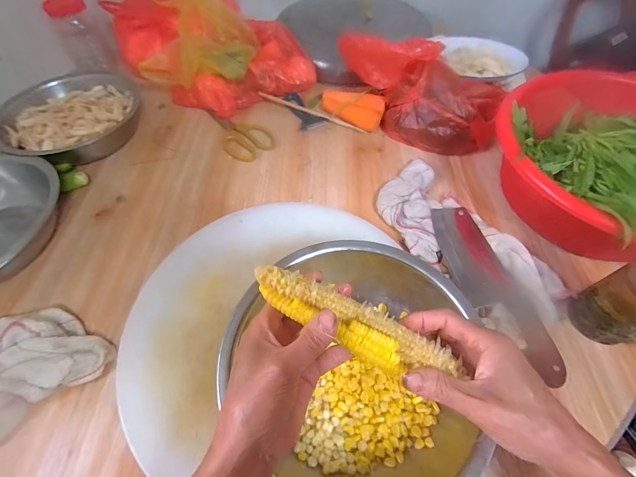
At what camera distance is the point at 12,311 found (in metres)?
0.48

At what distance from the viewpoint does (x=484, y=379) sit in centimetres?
24.8

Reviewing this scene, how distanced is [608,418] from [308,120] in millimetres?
695

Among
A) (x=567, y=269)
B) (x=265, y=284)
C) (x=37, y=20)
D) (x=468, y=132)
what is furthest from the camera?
(x=37, y=20)

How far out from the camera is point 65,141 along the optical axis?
2.097ft

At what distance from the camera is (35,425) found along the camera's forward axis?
0.39 m

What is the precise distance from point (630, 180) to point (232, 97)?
70.2cm

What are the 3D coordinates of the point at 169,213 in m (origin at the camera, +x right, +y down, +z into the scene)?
(-0.274, -0.047, 0.580)

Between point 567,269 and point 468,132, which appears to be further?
point 468,132

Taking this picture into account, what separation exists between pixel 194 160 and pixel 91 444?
0.49 meters

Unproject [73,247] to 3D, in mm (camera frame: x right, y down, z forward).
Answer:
(-419, 15, 540)

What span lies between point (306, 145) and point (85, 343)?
515 millimetres

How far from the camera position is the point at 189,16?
29.64 inches

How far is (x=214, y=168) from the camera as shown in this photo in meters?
0.64

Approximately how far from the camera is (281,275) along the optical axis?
276mm

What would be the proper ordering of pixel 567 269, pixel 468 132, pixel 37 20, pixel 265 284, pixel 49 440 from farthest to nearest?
pixel 37 20, pixel 468 132, pixel 567 269, pixel 49 440, pixel 265 284

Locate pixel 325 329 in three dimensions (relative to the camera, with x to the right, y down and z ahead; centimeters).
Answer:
(0.6, 7.1, 24.7)

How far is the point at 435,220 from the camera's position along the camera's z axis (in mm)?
532

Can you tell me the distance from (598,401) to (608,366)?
0.06 metres

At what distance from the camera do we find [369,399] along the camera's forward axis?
0.36 metres

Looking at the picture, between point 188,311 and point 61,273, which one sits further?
point 61,273

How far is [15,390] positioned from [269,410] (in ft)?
1.25
